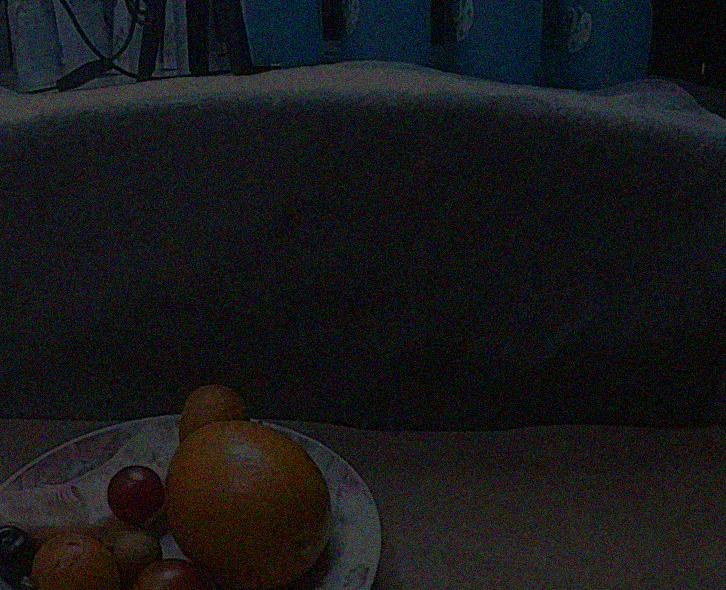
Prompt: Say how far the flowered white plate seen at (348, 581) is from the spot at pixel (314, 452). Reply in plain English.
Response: 8.3 centimeters

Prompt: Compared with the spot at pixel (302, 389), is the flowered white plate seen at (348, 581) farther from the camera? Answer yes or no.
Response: no

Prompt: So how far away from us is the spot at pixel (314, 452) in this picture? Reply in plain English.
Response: Roughly 30.8 centimeters from the viewpoint.

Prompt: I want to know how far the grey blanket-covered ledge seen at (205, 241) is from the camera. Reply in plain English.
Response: I'd estimate 33.7 centimeters.

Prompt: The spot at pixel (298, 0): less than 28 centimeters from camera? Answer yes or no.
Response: no

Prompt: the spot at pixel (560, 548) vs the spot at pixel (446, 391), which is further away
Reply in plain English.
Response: It would be the spot at pixel (446, 391).

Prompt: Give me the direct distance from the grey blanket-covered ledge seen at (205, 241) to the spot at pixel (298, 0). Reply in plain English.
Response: I get 29.7 centimeters.

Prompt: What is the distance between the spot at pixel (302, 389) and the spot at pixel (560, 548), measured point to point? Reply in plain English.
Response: About 16.5 centimeters.

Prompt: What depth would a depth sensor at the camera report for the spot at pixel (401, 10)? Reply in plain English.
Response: Somewhere near 53.1 centimeters.

